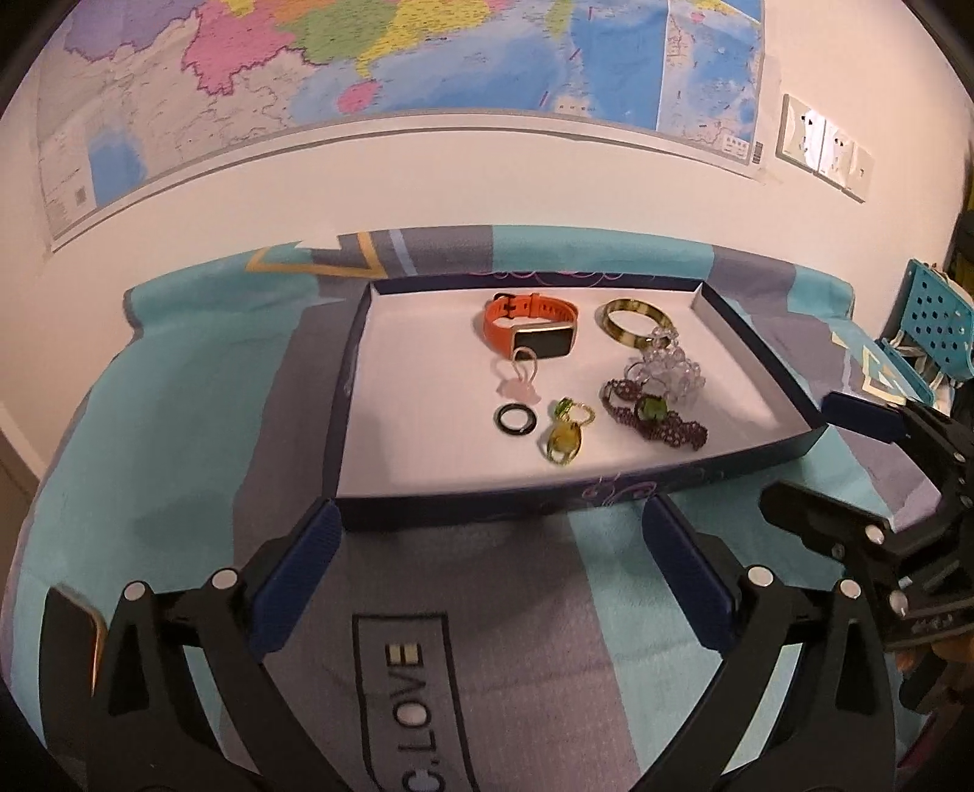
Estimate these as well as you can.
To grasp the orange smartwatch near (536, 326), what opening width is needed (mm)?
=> roughly 64 mm
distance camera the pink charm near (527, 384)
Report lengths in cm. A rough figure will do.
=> 22 cm.
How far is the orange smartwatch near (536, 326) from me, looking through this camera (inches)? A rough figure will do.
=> Close to 9 in.
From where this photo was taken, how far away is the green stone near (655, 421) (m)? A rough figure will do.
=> I'd estimate 0.21 m.
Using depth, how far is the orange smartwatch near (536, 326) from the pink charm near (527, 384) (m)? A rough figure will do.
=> ~0.04 m
